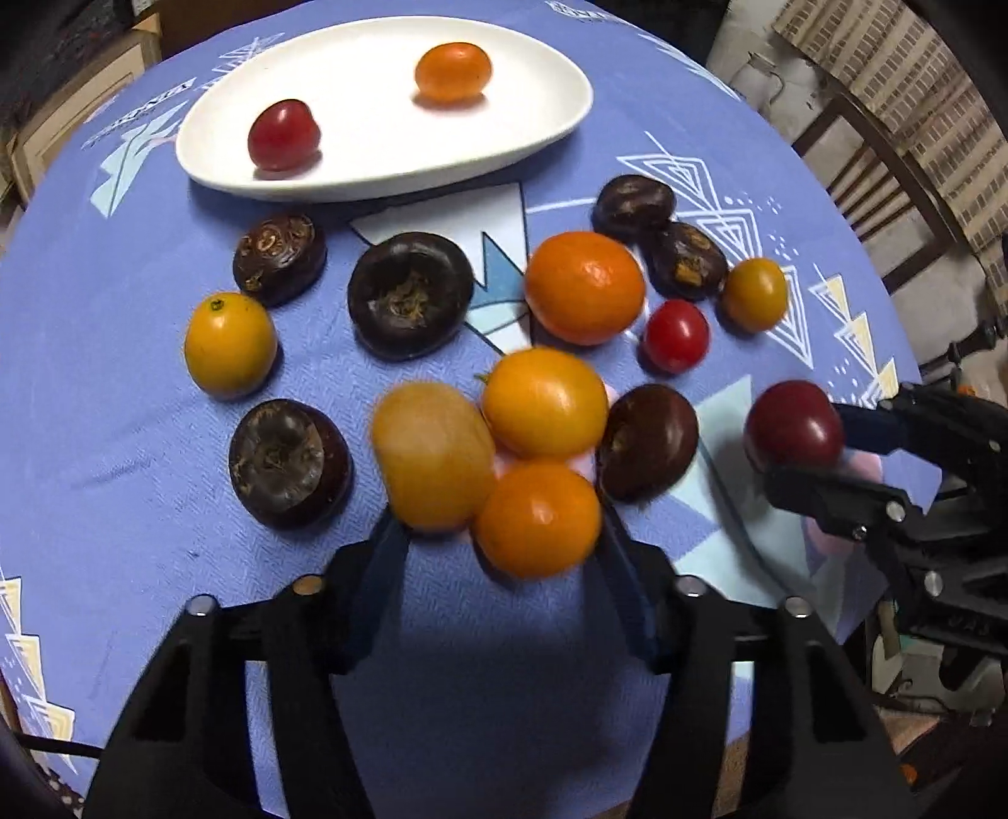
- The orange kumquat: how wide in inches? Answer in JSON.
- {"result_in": 1.3}
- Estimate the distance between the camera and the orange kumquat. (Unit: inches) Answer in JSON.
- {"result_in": 3.8}
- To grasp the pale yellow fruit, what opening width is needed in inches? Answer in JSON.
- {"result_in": 1.2}
